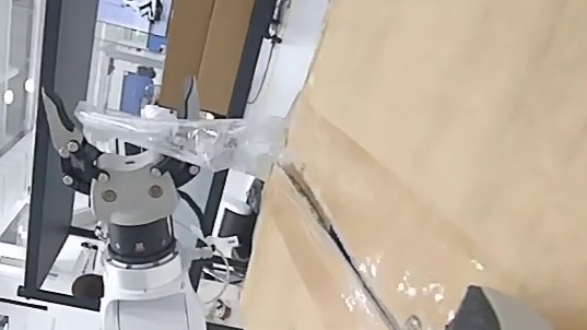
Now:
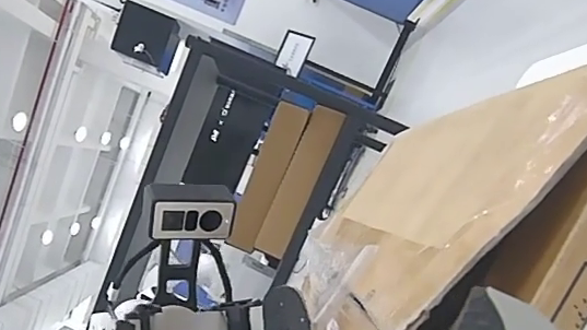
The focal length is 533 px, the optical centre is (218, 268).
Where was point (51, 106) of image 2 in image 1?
out of view
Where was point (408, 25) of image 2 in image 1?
out of view
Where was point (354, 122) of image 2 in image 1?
out of view
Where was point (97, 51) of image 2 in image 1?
out of view
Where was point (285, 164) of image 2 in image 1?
out of view
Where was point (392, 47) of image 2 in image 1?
out of view
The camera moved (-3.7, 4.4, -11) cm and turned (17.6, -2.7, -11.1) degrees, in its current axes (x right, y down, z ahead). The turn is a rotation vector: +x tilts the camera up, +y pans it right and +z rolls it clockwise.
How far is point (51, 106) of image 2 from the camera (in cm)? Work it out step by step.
Match in image 1: out of view, so can't triangulate
Depth by eye ≈ 519.8 cm
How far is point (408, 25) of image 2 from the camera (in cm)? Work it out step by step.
Match in image 1: out of view, so can't triangulate
Depth by eye ≈ 415.7 cm
